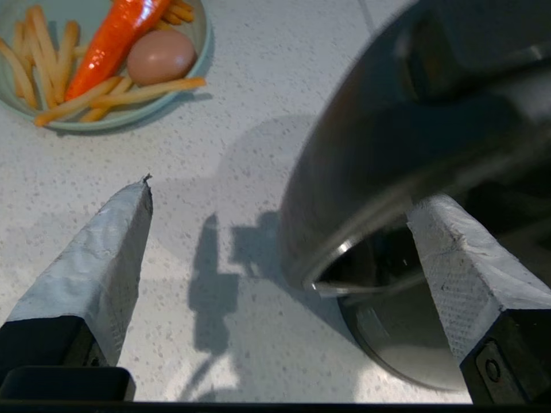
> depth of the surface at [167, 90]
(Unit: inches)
11.6 inches
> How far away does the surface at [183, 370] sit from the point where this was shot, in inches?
9.5 inches
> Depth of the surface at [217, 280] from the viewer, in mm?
266 millimetres
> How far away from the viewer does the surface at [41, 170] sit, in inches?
11.0 inches
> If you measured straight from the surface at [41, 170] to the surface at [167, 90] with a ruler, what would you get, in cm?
11.8 centimetres
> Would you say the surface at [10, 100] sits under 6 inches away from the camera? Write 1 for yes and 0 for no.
0
